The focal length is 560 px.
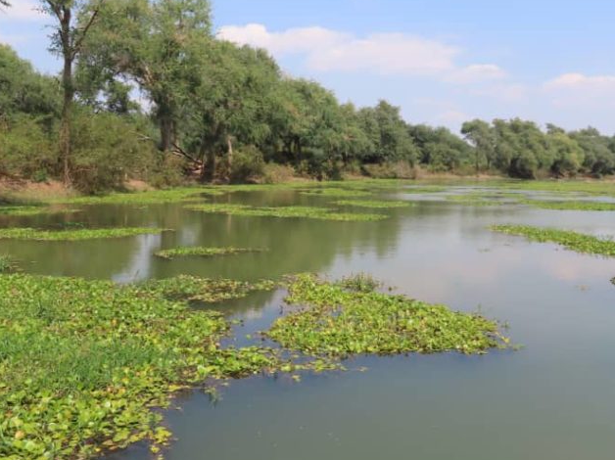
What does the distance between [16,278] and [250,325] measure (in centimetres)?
496

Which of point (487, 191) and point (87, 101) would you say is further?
point (487, 191)

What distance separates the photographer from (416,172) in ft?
257

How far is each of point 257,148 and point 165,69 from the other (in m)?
15.9

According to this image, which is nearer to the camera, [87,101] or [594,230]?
[594,230]

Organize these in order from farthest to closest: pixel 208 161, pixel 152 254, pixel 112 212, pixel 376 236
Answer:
pixel 208 161
pixel 112 212
pixel 376 236
pixel 152 254

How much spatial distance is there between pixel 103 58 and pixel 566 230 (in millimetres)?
32268

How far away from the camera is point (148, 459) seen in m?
4.78

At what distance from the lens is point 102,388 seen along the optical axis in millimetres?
5821

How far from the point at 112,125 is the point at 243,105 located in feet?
46.5

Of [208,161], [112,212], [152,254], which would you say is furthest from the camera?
[208,161]

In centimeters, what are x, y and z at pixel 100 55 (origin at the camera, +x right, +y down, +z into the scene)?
(-1447, -1225, 3852)

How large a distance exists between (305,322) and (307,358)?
1.32 meters

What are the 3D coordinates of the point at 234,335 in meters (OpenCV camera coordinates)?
(-1.02, 1.46, 8.01)

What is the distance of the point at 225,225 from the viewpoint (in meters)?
20.7

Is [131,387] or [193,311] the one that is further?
[193,311]

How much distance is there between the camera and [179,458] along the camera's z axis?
4.82 metres

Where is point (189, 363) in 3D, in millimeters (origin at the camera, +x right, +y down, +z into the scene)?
(-1367, 1535, 6645)

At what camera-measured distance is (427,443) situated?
17.2 feet

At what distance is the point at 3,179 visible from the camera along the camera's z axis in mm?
26775

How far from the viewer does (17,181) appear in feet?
89.2

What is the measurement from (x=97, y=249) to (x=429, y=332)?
32.6 ft

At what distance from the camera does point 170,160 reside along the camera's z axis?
4027 centimetres
